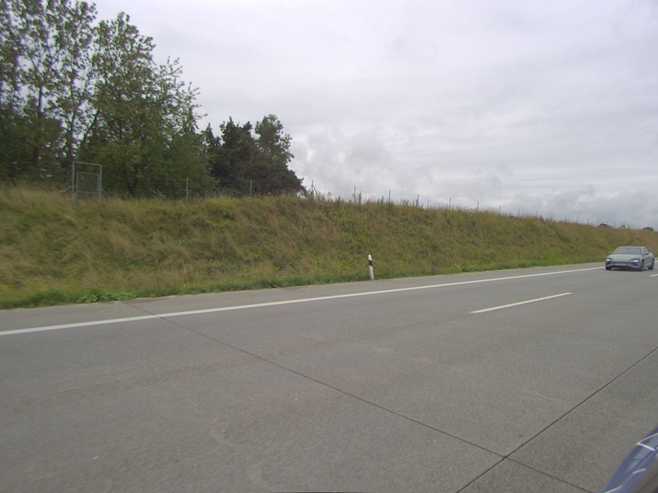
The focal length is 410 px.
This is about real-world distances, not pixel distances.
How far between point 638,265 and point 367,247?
1621 centimetres

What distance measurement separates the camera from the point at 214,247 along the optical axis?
18.5 metres

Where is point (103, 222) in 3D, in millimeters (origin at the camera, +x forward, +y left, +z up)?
(16662, 9297, 935)

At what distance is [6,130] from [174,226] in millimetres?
15274

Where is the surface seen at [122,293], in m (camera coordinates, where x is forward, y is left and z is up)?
(11.38, 5.79, -1.29)

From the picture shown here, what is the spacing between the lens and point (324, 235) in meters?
23.3

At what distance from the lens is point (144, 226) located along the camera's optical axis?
58.0 feet

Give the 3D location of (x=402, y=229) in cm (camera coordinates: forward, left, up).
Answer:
(2881, -518, 114)

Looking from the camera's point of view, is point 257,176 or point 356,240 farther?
point 257,176

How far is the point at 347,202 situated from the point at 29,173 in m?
19.9

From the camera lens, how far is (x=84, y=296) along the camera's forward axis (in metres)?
10.7

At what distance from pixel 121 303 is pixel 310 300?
4.64 metres

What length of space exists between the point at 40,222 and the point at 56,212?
32.9 inches

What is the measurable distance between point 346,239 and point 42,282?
1585cm

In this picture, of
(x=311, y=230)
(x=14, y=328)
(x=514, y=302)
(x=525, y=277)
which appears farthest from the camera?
(x=311, y=230)

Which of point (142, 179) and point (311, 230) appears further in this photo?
point (142, 179)

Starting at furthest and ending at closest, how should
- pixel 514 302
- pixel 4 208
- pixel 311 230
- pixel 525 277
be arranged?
1. pixel 311 230
2. pixel 525 277
3. pixel 4 208
4. pixel 514 302

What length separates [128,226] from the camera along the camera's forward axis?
16925 mm

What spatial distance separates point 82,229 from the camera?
16.0 meters

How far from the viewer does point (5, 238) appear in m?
14.0

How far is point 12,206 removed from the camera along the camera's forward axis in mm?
15240

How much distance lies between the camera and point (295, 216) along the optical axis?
78.6ft

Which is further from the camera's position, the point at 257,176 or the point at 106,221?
the point at 257,176
